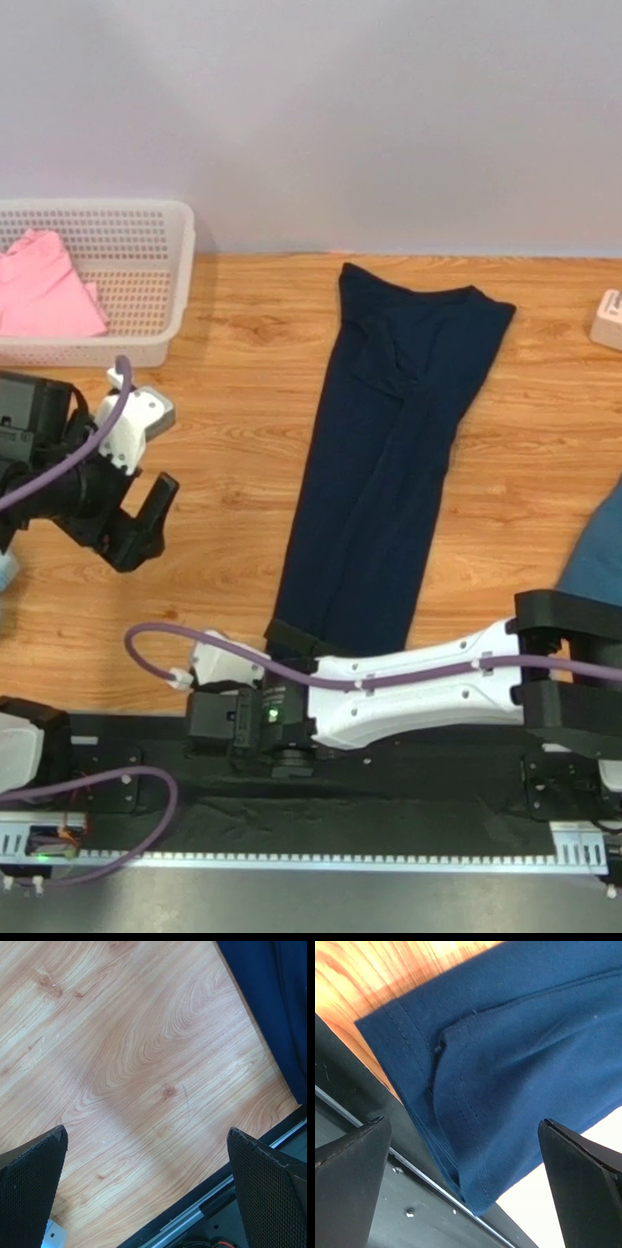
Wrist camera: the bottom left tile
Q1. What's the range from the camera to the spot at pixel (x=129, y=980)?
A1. about 28.7 cm

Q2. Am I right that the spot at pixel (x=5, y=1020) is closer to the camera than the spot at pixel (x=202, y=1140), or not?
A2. yep

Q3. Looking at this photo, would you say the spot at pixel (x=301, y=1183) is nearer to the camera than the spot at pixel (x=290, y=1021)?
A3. yep

